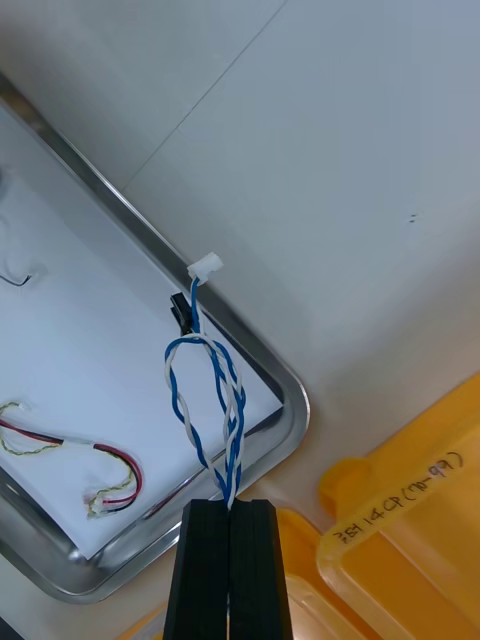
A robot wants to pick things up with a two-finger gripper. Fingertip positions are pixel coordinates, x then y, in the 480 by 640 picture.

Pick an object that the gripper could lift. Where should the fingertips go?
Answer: [[196, 242], [230, 289]]

